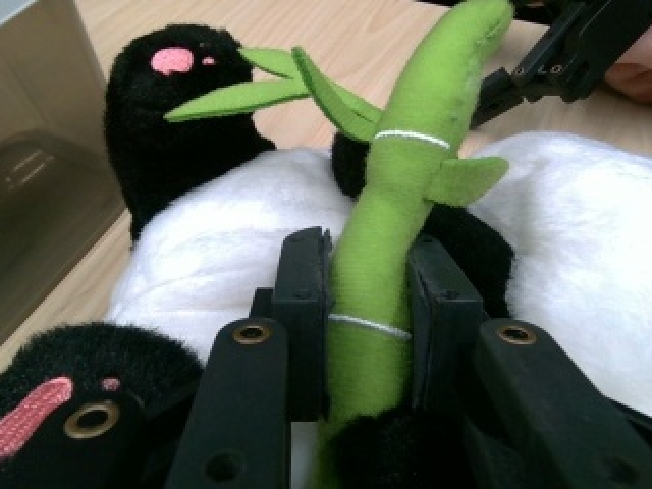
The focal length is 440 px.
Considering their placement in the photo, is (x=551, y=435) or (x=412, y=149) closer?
(x=551, y=435)

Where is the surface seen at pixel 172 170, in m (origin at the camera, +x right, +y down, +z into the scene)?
(-0.047, -0.023, 0.134)

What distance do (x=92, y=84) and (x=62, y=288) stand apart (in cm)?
10.6

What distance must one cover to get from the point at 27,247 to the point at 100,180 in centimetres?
5.0

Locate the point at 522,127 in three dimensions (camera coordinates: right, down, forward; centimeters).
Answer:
(12.6, -7.5, 28.3)

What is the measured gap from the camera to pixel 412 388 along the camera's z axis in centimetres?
8.2

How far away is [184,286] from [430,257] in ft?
0.17

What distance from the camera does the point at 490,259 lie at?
98mm

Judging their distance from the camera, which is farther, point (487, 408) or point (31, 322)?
point (31, 322)

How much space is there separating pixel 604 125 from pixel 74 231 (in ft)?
1.05

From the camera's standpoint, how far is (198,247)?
10.5 cm

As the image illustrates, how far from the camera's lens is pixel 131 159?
0.435 ft

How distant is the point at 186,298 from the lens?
93 millimetres

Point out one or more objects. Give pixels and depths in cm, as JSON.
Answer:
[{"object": "bamboo stalk", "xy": [398, 184], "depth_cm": 9.1}]

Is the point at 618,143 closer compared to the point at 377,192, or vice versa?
the point at 377,192

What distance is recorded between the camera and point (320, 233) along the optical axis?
10.1 centimetres

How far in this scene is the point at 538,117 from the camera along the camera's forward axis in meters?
0.29

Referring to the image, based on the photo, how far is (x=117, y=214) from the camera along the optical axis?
25.4 centimetres
